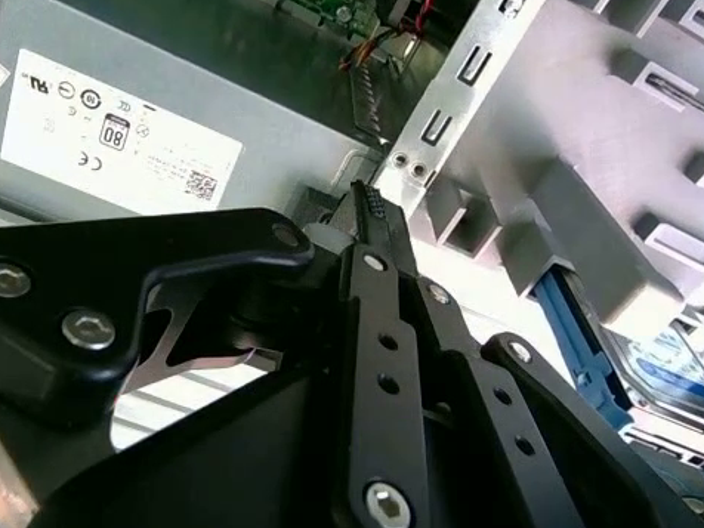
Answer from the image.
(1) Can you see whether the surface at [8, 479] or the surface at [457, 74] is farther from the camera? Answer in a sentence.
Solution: Ranking the surface at [8, 479] and the surface at [457, 74] by depth, the farther comes out as the surface at [457, 74].
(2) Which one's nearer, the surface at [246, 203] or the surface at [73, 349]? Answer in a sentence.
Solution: Of the surface at [246, 203] and the surface at [73, 349], the shallower in depth is the surface at [73, 349].
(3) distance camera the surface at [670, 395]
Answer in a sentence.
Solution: The depth of the surface at [670, 395] is 30.5 centimeters.
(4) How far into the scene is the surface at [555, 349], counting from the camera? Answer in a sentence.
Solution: Looking through the camera, the surface at [555, 349] is about 46.6 centimeters away.
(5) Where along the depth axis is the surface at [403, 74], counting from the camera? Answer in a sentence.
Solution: The image puts the surface at [403, 74] at a depth of 28.8 centimeters.
